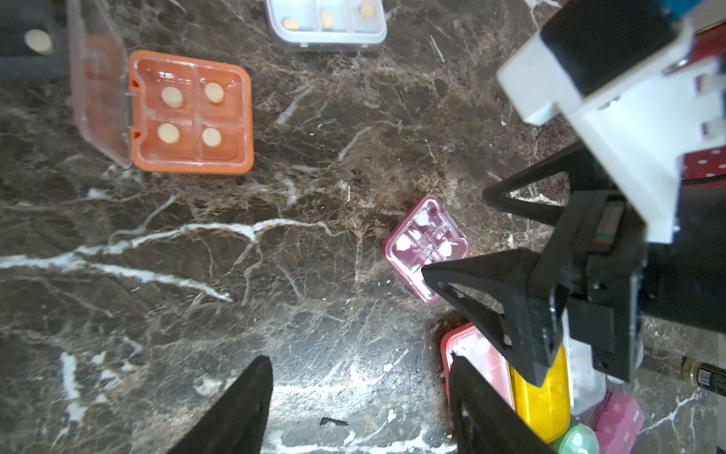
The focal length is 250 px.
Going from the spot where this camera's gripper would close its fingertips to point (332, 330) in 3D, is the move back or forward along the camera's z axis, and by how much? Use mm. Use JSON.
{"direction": "forward", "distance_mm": 111}

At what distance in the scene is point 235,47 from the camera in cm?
18.6

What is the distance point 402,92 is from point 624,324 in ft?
0.703

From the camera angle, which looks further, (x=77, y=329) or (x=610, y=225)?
(x=77, y=329)

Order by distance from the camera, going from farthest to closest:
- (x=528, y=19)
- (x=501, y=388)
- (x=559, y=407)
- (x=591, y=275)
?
(x=528, y=19) > (x=559, y=407) > (x=501, y=388) > (x=591, y=275)

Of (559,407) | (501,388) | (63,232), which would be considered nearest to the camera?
(63,232)

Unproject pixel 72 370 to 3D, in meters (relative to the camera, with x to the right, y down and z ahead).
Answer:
(-0.170, 0.079, 0.150)

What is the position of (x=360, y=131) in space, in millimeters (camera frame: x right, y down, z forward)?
(1, -77, 220)

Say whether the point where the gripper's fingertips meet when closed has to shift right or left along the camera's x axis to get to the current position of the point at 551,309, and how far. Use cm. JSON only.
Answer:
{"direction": "right", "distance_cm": 7.3}

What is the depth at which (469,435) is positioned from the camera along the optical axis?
3.17 inches

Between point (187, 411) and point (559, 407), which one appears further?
point (559, 407)

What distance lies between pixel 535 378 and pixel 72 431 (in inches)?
10.18

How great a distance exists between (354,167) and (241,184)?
89 mm

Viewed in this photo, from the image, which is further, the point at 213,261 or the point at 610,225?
the point at 213,261

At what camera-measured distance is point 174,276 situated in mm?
169

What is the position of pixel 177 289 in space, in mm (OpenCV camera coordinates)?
(-121, 39, 169)

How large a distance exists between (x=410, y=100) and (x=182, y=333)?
0.252m

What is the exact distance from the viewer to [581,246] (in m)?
0.103

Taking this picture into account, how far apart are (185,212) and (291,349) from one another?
0.390ft

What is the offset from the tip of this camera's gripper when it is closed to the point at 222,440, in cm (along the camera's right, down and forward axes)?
(-3.4, -0.2, -3.3)

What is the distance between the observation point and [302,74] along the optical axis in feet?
0.666

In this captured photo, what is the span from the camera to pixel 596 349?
11.3 centimetres

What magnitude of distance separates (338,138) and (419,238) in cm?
10.7

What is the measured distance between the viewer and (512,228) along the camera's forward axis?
0.922 feet

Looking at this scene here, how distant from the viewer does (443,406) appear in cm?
24.3

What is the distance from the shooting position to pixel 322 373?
0.664 feet

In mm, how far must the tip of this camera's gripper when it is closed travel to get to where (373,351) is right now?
133
